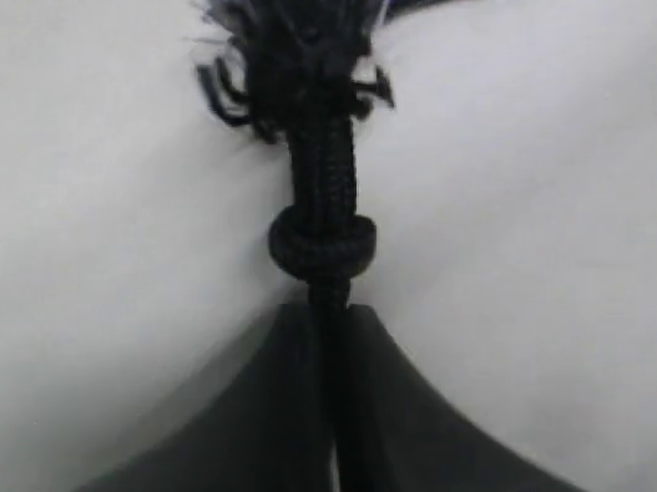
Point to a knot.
(321, 242)
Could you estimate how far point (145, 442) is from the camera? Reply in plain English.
Roughly 0.129 m from the viewpoint.
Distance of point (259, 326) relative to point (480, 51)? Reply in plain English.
That's roughly 0.076 m.
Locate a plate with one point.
I can't spot any plate.
